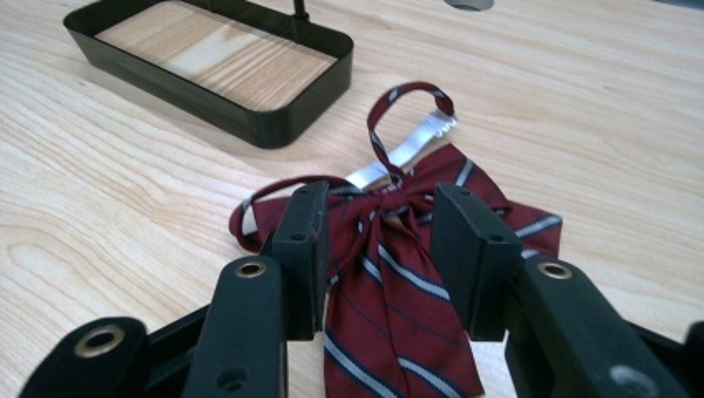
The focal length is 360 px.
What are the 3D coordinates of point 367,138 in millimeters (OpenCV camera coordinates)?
(11, -39, 231)

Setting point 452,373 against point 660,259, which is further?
point 660,259

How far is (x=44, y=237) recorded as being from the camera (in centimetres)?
18.5

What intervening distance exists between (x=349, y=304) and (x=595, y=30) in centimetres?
33.3

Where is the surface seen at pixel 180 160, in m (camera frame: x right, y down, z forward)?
(-0.103, -0.023, 0.218)

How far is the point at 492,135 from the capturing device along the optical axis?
235 mm

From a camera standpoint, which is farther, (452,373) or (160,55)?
(160,55)

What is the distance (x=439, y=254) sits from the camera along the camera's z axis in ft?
0.32

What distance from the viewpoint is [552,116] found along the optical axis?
248mm

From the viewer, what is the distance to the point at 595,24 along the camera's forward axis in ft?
1.06

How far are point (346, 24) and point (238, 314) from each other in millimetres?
310

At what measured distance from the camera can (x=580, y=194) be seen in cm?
20.8

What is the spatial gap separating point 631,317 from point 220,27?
33.0 centimetres

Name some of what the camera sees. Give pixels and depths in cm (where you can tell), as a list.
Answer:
- dark red striped bow tie [399, 274]
- tray [208, 63]: 26.2 cm

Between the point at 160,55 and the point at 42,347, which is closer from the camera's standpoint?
the point at 42,347

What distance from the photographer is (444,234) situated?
0.09 metres

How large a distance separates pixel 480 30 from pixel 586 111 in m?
0.12

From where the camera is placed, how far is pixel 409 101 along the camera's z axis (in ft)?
0.83
